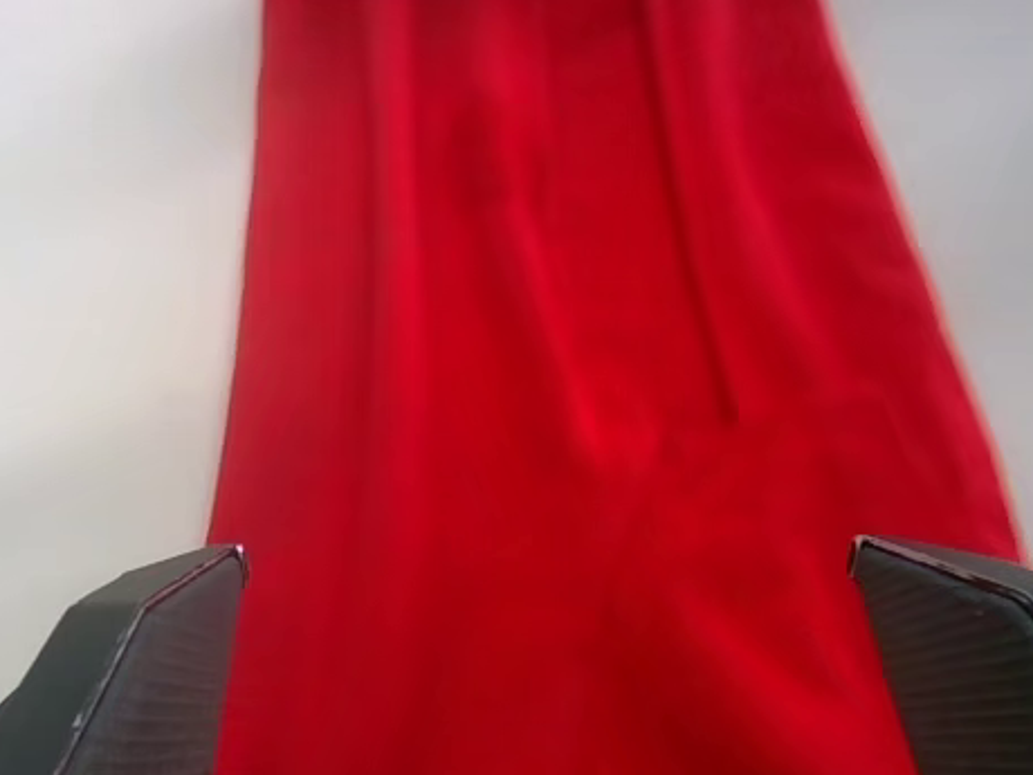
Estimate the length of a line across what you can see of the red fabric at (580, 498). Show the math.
Real size ≈ 15.3 cm
Edges: (218, 498), (1002, 498)
Apparent size = 1002 - 218 = 784 px
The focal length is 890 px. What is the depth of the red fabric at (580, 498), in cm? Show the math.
Depth = focal length · real size / apparent size = 890 · 15.3 / 784 = 17.4 cm
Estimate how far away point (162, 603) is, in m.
0.076
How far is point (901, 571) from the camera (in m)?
0.089
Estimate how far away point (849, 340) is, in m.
0.184
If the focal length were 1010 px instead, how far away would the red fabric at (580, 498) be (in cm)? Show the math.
Depth = focal length · real size / apparent size = 1010 · 15.3 / 784 = 19.7 cm
